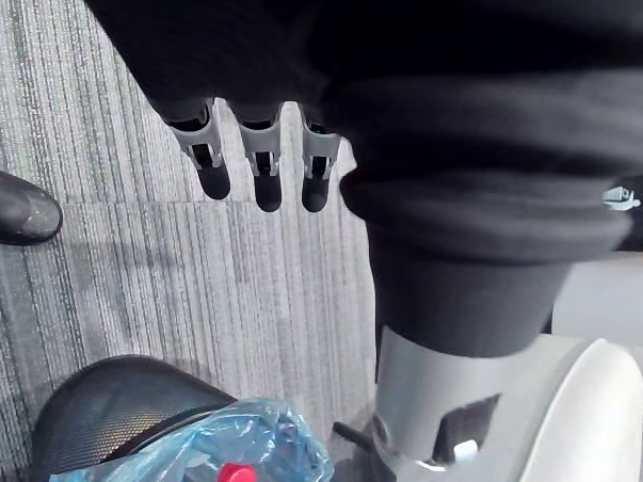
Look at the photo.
**Question:** Checking: how far is point <284, 82> from point <639, 367>? In cm, please. Reply in plain English.
**Answer:** Around 75.9cm, point to point.

**Question:** what is distance of point <332, 128> to the camera
In cm, please. Reply in plain English.
**Answer:** Estimated at 6.5cm.

**Question:** dist point <617, 382> to point <224, 284>? In cm, please. Reply in plain English.
**Answer:** Roughly 62.7cm in a straight line.

**Question:** distance from point <332, 128> to point <144, 166>? In cm, please. Reply in plain English.
**Answer:** About 39.6cm apart.

**Question:** How far is point <639, 367> from where the picture was taken? In cm, please. Reply in plain English.
**Answer:** I'd say 52.4cm.

**Question:** How far back from the lens is point <224, 284>? In cm, please. Reply in plain English.
**Answer:** That's 45.2cm.

**Question:** Which is the far one, point <617, 382> or point <284, 82>? Reply in plain English.
**Answer:** The more distant is point <617, 382>.

**Question:** Please tell me the depth of point <144, 166> as seen from the camera. In cm, please. Reply in plain English.
**Answer:** 39.2cm.

